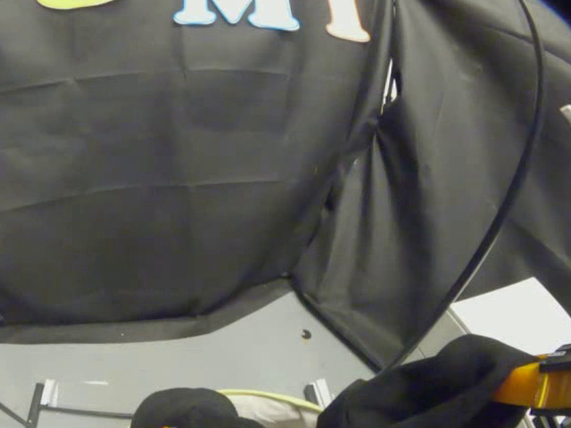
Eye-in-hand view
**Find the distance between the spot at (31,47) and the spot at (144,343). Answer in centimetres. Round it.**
105 cm

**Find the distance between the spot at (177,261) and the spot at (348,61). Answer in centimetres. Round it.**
92 cm

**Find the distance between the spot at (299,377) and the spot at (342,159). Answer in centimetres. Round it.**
85 cm

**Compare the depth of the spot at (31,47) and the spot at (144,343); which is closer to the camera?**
The spot at (31,47)

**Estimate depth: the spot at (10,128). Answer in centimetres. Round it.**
59 cm

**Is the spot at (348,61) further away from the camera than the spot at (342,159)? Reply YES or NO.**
NO

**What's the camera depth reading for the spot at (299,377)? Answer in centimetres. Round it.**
89 cm

